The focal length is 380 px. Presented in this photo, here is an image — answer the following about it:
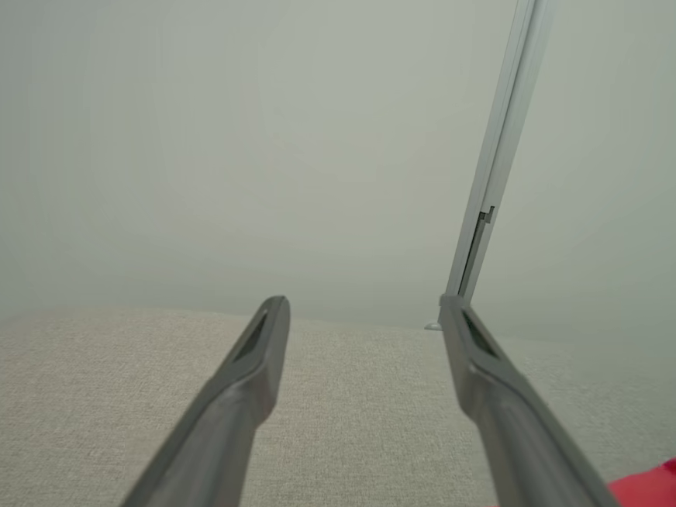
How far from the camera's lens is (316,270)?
739 millimetres

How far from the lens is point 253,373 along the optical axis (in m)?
0.079

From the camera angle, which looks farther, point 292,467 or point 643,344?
point 643,344

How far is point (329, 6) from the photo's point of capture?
1.931ft

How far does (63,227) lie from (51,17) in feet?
1.067

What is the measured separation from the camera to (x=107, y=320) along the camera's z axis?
0.448 metres

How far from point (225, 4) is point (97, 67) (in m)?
0.217

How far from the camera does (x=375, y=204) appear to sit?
702 millimetres

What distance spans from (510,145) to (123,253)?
726 millimetres

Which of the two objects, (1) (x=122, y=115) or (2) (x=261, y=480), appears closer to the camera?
(2) (x=261, y=480)

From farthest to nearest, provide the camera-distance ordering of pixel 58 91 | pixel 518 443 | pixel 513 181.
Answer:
pixel 513 181
pixel 58 91
pixel 518 443

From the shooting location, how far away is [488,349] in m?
0.083

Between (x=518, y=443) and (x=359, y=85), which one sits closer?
(x=518, y=443)

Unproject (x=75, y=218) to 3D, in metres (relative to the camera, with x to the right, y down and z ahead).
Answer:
(-0.445, -0.060, 0.678)

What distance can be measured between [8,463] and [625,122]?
0.937 metres

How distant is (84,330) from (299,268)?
373 mm

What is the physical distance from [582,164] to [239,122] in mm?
635

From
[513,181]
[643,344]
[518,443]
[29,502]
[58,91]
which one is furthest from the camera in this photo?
[643,344]

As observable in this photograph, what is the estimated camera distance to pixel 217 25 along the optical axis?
59.0 centimetres

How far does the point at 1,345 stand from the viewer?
1.254 ft

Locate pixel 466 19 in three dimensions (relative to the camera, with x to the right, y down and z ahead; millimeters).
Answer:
(209, -383, 602)

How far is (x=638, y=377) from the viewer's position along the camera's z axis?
1.412 feet

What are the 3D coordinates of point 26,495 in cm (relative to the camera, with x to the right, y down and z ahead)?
(-18.3, 14.3, 23.0)
